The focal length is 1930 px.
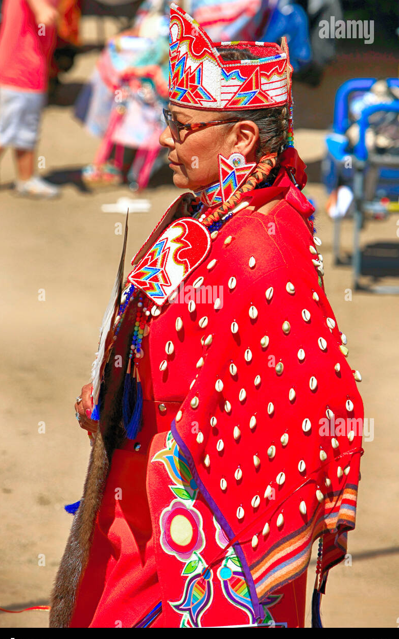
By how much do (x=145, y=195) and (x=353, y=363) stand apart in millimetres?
6656

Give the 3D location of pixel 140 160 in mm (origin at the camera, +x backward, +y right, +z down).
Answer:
(-19077, -580, -1568)

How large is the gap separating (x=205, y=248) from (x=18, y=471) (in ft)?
17.4

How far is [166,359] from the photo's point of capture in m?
4.61

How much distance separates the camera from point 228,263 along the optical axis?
441 cm

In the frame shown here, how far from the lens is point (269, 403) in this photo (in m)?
4.30

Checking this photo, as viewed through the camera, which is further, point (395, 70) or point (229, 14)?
point (395, 70)

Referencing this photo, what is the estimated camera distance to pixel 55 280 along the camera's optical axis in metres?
14.5

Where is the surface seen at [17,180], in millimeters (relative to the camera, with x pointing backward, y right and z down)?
(-18824, -1776, -1358)

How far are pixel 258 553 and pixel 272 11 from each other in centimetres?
1778

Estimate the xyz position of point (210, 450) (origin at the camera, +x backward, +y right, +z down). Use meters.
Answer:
(-4.36, 0.03, 0.30)

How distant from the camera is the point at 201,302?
14.7 feet

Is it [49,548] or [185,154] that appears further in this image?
[49,548]

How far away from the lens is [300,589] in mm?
4739

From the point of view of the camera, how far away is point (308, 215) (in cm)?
476

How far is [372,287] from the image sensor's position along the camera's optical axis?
48.1 ft

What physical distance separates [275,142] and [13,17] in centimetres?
1302

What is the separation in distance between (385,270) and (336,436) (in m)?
11.3

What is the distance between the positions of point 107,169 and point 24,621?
39.4 feet

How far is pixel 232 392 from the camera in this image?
432 centimetres

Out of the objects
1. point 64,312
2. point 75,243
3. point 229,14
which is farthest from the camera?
point 229,14

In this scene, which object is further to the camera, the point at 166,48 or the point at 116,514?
the point at 166,48

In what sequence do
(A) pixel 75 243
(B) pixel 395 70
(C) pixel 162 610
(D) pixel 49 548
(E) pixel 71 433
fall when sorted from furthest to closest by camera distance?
(B) pixel 395 70, (A) pixel 75 243, (E) pixel 71 433, (D) pixel 49 548, (C) pixel 162 610
